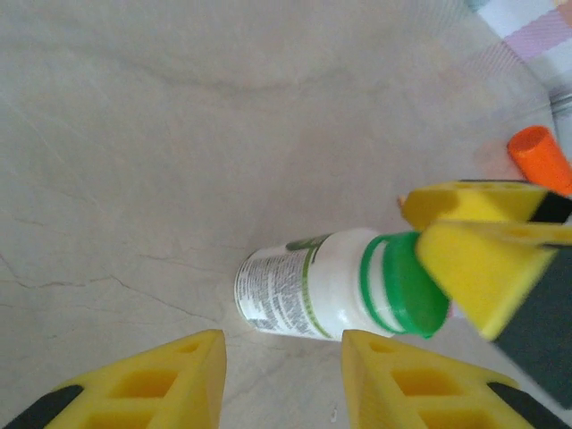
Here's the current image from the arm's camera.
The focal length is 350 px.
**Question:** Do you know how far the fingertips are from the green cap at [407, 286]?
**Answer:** Approx. 5.5 cm.

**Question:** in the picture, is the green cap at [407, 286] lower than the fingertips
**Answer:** No.

